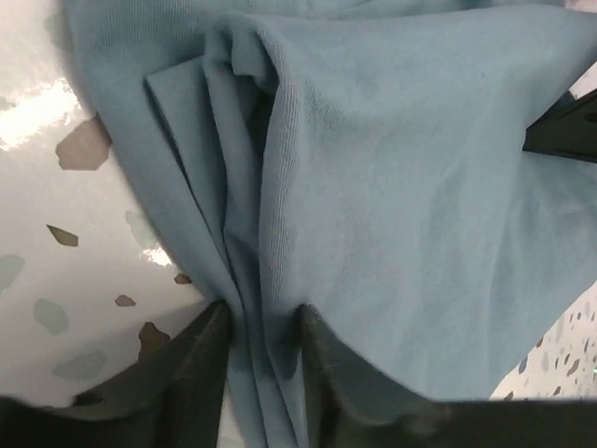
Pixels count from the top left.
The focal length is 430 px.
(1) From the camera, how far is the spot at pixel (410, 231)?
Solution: 19.2 centimeters
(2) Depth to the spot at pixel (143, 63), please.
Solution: 12.4 centimeters
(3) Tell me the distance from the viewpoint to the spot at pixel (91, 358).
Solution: 12.3 centimeters
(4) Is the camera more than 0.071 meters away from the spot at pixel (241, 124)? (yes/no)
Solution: Yes
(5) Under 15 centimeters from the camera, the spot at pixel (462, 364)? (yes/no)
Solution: No
